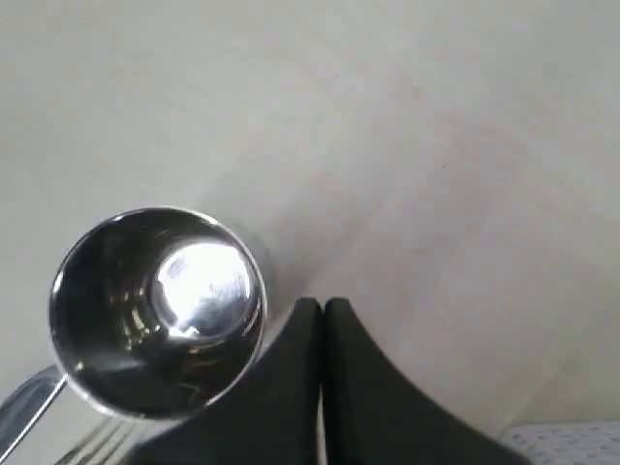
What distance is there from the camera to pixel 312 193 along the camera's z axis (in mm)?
232

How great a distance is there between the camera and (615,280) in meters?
0.236

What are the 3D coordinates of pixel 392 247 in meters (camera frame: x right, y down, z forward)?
(0.041, 0.016, 0.232)

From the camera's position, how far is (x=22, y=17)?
0.230 metres

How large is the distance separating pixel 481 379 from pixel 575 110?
5.49 inches

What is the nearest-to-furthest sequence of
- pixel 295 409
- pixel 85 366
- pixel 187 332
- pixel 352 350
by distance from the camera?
pixel 295 409 < pixel 352 350 < pixel 85 366 < pixel 187 332

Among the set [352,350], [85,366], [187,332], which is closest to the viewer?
[352,350]

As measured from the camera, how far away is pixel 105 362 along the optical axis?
159 mm

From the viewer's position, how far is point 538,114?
237 millimetres

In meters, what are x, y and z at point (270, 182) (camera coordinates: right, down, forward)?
(-0.019, -0.015, 0.231)

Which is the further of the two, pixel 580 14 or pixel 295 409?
pixel 580 14

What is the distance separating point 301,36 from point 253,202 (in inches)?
3.34

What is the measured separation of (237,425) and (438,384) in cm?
19.1

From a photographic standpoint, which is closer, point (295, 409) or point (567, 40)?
point (295, 409)

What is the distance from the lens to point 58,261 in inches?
8.91

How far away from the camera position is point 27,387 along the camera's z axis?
223mm

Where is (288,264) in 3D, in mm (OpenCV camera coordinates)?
(-10, 25, 230)

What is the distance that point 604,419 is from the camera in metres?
0.233

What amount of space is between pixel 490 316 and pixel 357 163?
0.098 m

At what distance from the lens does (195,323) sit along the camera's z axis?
222 mm

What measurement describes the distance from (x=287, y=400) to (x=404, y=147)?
181mm

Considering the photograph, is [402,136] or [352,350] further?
[402,136]

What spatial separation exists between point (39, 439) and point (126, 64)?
7.10 inches
